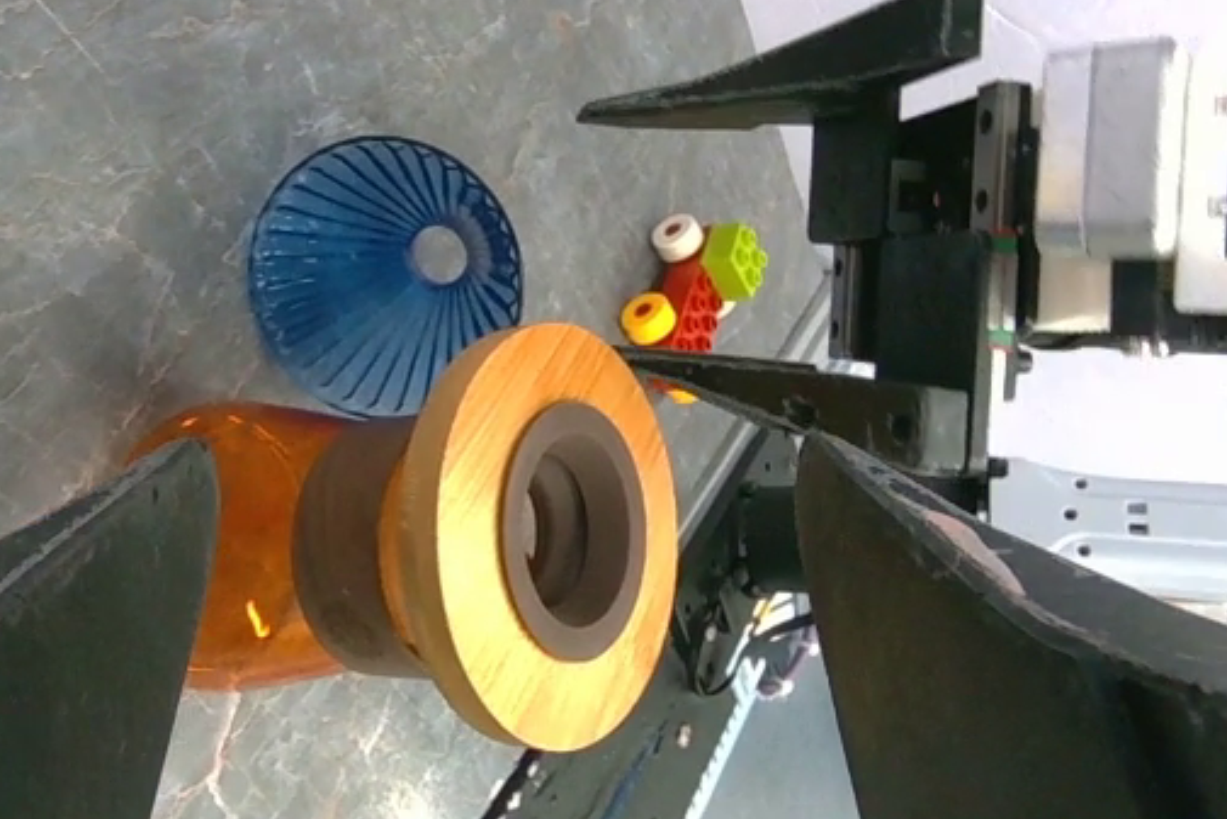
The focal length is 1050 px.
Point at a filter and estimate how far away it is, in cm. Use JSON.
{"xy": [387, 246], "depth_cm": 41.5}
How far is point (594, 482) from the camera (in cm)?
26.9
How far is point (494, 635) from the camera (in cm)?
22.2
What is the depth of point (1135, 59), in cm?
19.5
